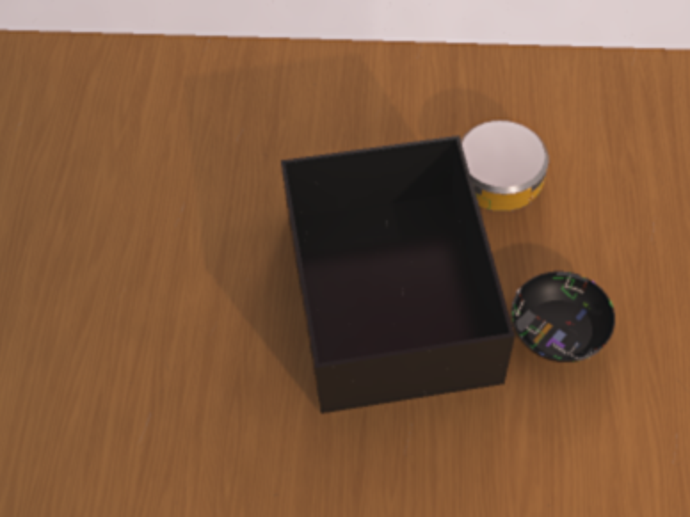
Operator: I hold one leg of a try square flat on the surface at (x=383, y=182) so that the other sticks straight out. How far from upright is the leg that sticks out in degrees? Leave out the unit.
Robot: 90
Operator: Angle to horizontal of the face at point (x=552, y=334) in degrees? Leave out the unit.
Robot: 0
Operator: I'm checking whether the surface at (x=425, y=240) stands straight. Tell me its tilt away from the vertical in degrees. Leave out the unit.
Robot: 90
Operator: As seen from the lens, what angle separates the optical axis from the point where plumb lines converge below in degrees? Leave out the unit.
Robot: 34
